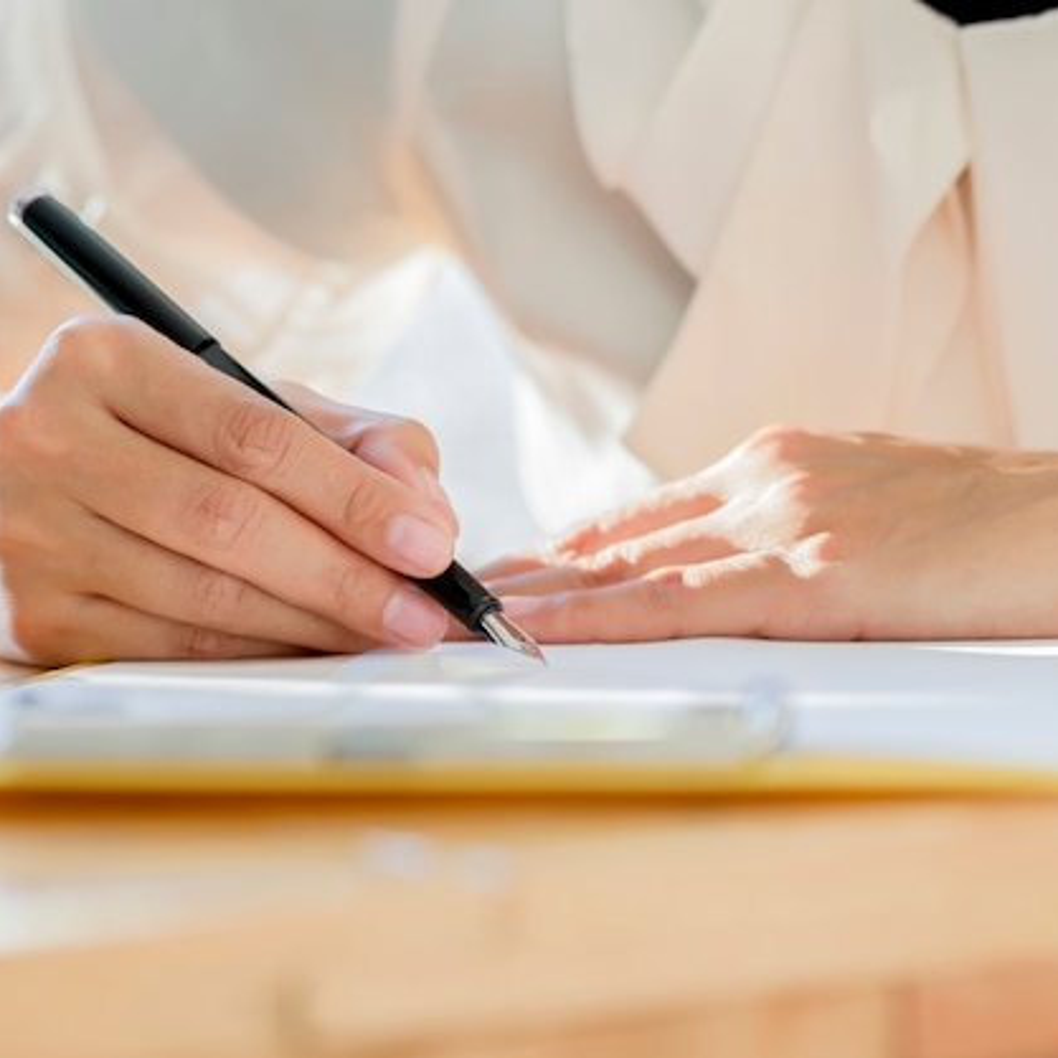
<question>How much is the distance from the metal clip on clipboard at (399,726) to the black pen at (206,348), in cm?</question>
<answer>21.6 cm.</answer>
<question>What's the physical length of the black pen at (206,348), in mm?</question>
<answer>150 mm.</answer>
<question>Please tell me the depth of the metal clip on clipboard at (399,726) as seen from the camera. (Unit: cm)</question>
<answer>46.3 cm.</answer>
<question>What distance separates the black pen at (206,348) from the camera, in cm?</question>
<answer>66.1 cm.</answer>
